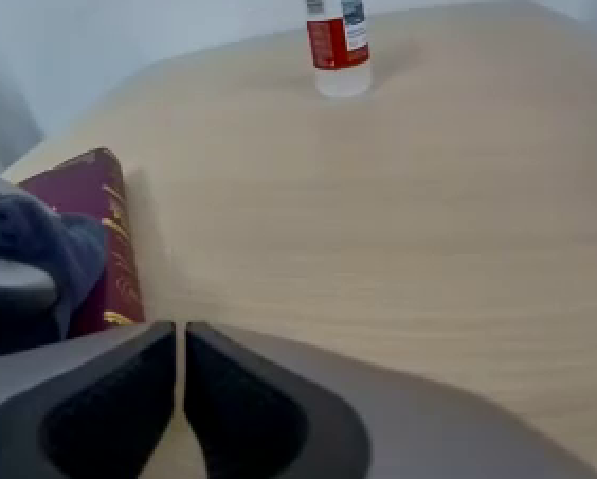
<question>Which object, the point at (x=354, y=225) or the point at (x=329, y=60), has more distance to the camera?
a: the point at (x=329, y=60)
b: the point at (x=354, y=225)</question>
<answer>a</answer>
<question>Which object, the point at (x=231, y=285) or the point at (x=5, y=236), has more distance to the camera?
a: the point at (x=5, y=236)
b: the point at (x=231, y=285)</question>
<answer>b</answer>
<question>Which object, the point at (x=81, y=117) or the point at (x=77, y=166), has more distance to the camera?
a: the point at (x=81, y=117)
b: the point at (x=77, y=166)</question>
<answer>a</answer>
<question>From this vantage point, how far off is the point at (x=22, y=143)?
a: 1102 millimeters
b: 657 millimeters</question>
<answer>a</answer>
<question>What is the distance between the point at (x=81, y=117) and the point at (x=329, y=60), measured point to point?
a: 534 millimeters
b: 268 millimeters
c: 378 millimeters</question>
<answer>a</answer>
<question>Estimate the distance that separates the point at (x=77, y=166) and the point at (x=231, y=285).
a: 187 millimeters
b: 385 millimeters</question>
<answer>a</answer>
